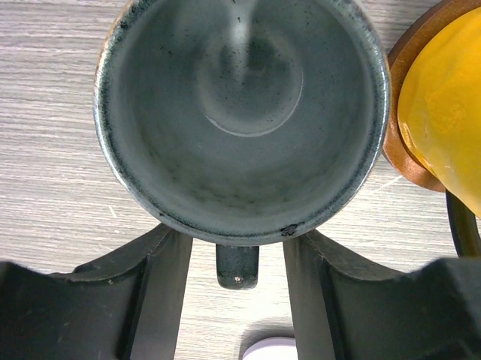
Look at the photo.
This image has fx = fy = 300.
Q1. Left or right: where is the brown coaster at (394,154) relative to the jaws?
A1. Right, no doubt.

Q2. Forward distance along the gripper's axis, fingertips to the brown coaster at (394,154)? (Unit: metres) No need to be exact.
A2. The brown coaster at (394,154): 0.04m.

